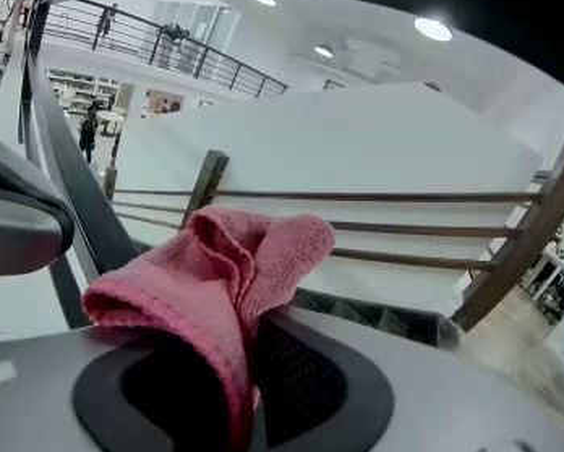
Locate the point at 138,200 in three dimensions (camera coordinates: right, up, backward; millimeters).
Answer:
(-1671, 267, -2548)

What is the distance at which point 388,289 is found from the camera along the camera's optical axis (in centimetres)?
135.7

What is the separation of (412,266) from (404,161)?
22.48 inches

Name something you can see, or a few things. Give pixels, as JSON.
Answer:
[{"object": "cloth", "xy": [222, 266]}]

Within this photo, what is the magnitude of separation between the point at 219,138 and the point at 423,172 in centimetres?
148.6

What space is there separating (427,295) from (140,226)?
111.80 inches

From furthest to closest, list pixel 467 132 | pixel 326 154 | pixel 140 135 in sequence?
1. pixel 140 135
2. pixel 326 154
3. pixel 467 132

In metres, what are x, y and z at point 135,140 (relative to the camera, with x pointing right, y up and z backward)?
(-1.773, 1.013, -2.506)

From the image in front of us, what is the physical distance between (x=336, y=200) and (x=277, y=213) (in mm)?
415

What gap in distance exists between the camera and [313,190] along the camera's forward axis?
1534mm

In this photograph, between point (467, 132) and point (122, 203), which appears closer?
point (467, 132)

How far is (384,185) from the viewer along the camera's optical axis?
1335 millimetres

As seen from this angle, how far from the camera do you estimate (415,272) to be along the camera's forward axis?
1300 millimetres

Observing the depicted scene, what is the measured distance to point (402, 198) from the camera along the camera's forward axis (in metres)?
1.303

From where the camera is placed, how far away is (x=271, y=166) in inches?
65.38

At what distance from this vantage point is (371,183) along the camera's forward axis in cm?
137.2

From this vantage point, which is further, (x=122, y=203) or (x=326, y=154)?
(x=122, y=203)

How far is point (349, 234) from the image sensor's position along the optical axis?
1451mm
